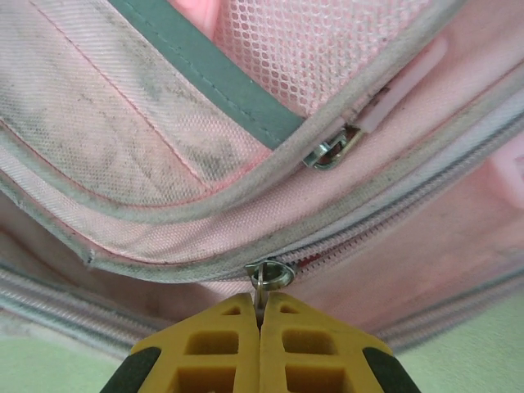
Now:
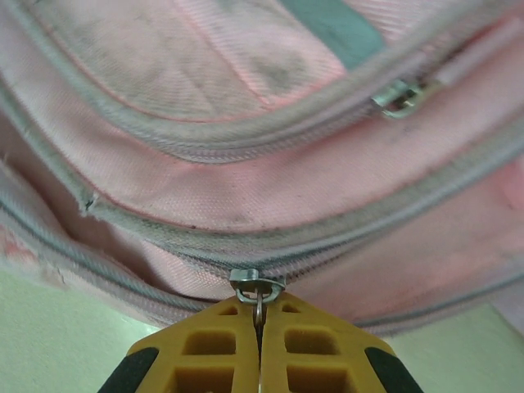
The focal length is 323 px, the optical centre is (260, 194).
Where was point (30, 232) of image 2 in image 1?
out of view
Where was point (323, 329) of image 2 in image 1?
on the gripper
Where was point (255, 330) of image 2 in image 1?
on the gripper
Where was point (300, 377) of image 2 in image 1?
on the gripper
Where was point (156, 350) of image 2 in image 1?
on the gripper
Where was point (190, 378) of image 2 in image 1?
on the gripper
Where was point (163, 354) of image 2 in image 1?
on the gripper
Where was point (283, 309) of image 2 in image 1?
on the gripper
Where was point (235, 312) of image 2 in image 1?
on the gripper
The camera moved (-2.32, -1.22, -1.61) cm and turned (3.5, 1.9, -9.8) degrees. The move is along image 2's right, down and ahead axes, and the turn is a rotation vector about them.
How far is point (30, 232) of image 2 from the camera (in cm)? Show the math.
Match in image 1: out of view, so can't triangulate
Depth by eye ≈ 11.3 cm
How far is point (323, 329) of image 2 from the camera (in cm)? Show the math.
Match in image 1: it moves with the camera, so can't triangulate
Depth by eye ≈ 7.2 cm
